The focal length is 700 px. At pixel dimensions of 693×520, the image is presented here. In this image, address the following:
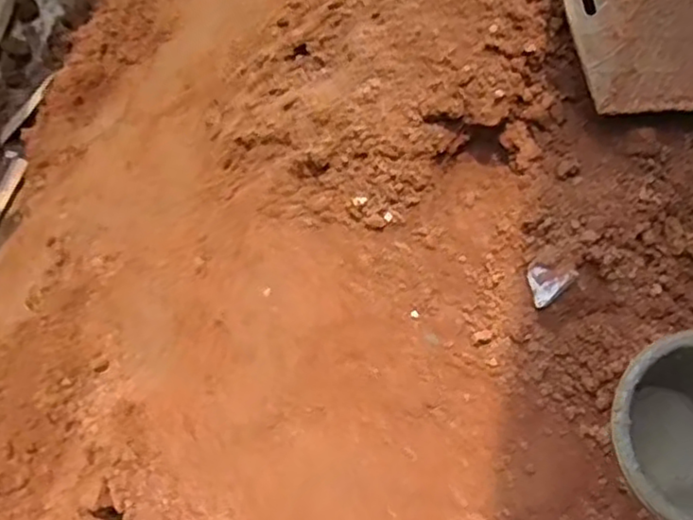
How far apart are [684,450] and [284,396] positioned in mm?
698

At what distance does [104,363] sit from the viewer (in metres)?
1.550

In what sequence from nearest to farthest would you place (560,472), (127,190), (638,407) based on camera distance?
(638,407), (560,472), (127,190)

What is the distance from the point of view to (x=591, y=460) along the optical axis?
4.218 feet

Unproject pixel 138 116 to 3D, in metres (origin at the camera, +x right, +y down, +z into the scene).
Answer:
(-0.546, -0.382, 2.038)

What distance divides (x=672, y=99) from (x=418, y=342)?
65.9 cm

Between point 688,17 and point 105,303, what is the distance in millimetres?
1329

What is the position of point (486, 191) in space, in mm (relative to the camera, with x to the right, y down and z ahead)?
(287, -139, 1406)

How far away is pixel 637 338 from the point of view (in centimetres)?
128.8

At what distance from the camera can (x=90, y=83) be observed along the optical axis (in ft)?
7.085

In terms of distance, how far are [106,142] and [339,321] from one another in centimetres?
103.8

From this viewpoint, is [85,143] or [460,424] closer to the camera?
[460,424]

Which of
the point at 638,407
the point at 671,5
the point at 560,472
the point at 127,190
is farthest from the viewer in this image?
the point at 127,190

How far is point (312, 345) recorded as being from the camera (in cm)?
131.9

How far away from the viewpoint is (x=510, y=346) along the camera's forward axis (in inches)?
52.28

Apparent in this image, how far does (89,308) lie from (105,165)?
480 millimetres

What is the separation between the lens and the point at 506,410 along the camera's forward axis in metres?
1.319

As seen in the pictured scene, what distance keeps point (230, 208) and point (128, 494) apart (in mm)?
626

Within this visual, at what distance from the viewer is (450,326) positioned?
1.350 metres

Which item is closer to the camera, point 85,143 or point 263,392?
point 263,392

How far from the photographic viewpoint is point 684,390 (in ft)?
3.134

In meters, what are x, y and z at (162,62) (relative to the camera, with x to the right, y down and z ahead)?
(-0.516, -0.565, 2.176)

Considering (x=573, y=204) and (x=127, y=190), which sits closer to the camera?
(x=573, y=204)
